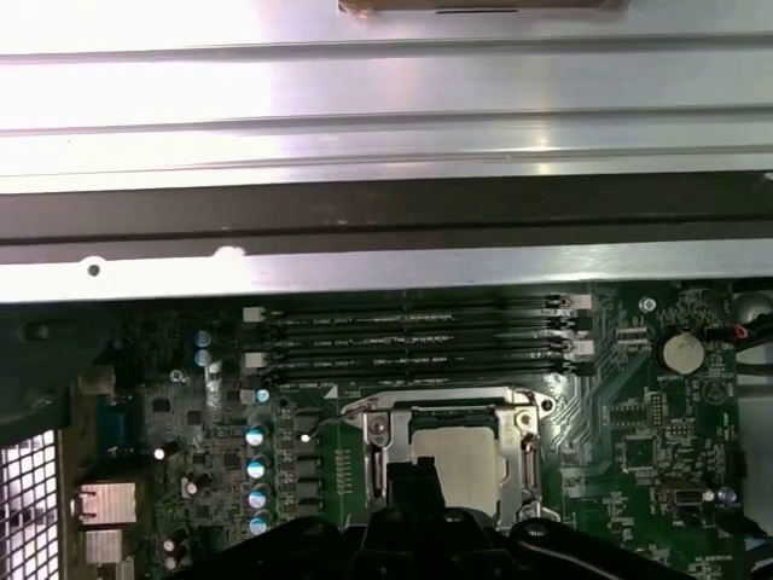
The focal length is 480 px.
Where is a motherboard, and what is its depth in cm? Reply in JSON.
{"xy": [269, 410], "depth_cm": 22.8}
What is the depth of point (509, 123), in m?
0.258
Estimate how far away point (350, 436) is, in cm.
22.8
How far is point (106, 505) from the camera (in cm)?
19.7
